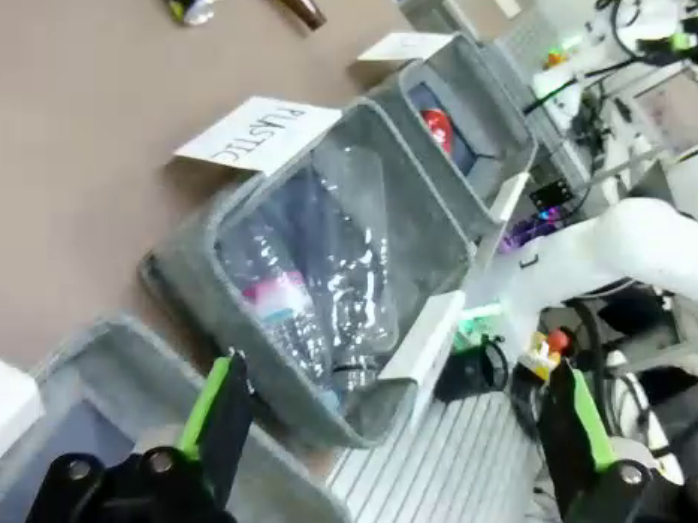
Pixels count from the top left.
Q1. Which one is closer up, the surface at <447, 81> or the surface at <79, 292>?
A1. The surface at <79, 292>

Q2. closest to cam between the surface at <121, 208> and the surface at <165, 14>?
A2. The surface at <121, 208>

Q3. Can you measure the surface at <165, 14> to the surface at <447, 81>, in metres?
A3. 0.478m

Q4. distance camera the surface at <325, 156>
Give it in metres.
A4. 0.562m

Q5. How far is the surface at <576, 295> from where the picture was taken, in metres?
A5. 0.825m

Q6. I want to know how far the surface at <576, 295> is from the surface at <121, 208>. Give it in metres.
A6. 0.694m

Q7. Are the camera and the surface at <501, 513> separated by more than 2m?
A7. No

